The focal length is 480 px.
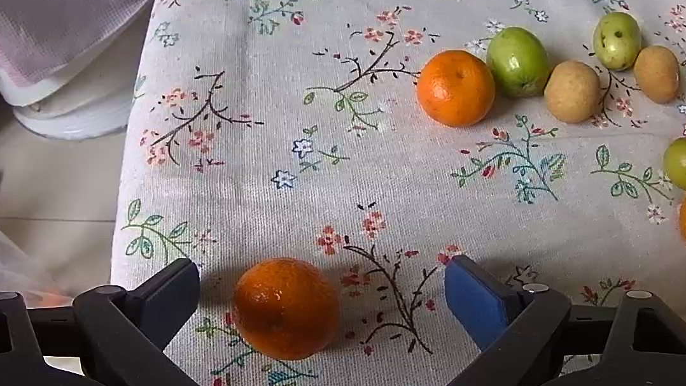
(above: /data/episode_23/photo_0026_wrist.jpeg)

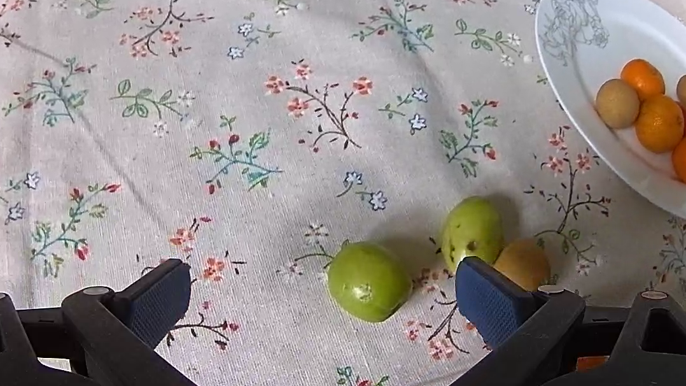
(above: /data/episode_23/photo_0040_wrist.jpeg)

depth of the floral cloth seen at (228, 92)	0.243 m
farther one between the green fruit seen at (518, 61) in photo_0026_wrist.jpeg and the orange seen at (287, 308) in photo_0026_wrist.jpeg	the green fruit
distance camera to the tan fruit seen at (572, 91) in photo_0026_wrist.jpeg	0.186 m
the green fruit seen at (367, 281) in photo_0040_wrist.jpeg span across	0.032 m
